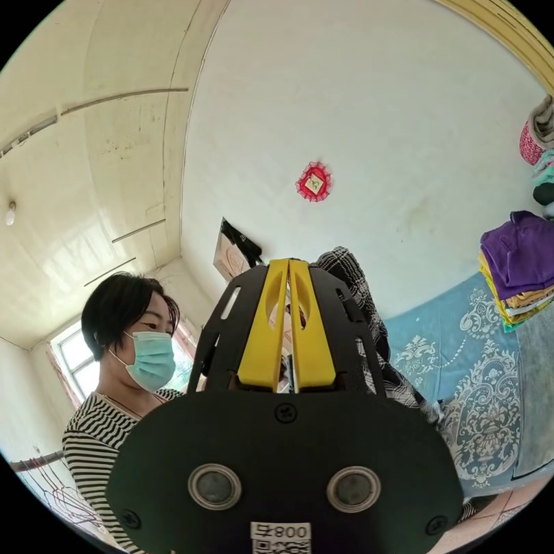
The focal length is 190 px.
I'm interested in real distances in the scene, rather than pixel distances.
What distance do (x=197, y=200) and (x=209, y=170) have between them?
0.570 metres

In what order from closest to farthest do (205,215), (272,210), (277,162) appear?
(277,162) < (272,210) < (205,215)

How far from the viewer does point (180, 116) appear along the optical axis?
1.421 meters

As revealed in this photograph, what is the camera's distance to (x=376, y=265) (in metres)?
1.172

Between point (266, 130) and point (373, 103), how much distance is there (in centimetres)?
76.7

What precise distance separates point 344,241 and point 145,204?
2467 mm

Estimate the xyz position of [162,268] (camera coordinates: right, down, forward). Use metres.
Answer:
(-2.376, -0.154, 3.580)

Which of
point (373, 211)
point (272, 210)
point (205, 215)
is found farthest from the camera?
point (205, 215)

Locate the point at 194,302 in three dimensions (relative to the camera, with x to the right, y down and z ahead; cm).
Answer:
(-164.8, 51.8, 363.7)

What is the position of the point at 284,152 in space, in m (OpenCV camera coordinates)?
(0.043, -0.854, 1.151)

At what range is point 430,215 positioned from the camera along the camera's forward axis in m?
0.784

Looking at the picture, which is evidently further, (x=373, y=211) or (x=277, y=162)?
(x=277, y=162)

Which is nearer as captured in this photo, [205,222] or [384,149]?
[384,149]

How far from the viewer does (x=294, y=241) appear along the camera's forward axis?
5.112ft

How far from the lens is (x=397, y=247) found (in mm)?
1013

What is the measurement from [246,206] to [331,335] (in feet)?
5.883

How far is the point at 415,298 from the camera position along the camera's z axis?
108.1 cm

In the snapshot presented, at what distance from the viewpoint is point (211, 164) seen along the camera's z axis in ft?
5.570

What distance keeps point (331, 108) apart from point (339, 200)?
57.0 cm

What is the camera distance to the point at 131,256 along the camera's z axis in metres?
2.652

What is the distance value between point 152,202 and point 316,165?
2251mm

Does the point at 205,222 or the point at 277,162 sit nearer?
the point at 277,162

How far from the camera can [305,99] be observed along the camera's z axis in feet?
2.738
